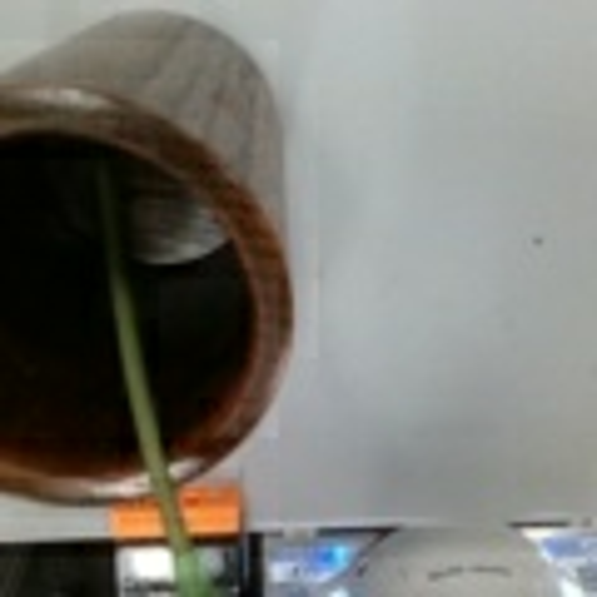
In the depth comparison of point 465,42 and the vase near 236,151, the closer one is the vase near 236,151.
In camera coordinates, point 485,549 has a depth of 48 cm.
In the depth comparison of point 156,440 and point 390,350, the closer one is point 156,440.
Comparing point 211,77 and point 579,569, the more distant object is point 579,569.
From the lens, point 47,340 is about 21 cm away.
